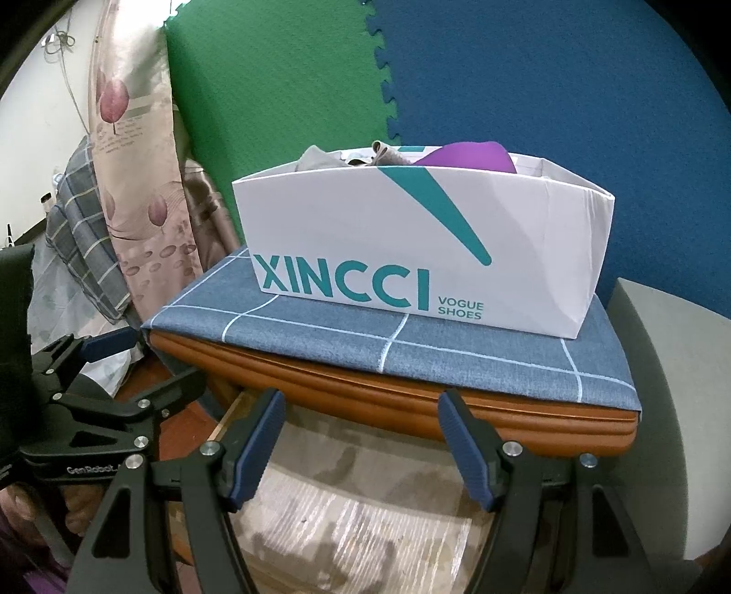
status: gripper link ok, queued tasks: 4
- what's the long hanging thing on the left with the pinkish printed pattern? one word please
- curtain
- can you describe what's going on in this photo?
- an open cardboard box with some soft-looking things poking out of the top sits on a piece of furniture covered with a checked cloth. behind it are green and blue foam mats, with a patterned curtain off to the left. dark gripper parts show in the foreground, and part of a hand is visible at the lower left.
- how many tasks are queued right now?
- 4 tasks
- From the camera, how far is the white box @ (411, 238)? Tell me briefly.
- Maybe 6.9 in.
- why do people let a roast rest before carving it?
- resting lets the juices settle back into the meat so fewer run out when you cut it.
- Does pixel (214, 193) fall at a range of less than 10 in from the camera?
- nope
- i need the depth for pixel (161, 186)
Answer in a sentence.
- The depth is 20.8 in.
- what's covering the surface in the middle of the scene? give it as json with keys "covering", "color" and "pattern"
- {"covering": "cloth", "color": "blue", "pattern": "white grid lines"}
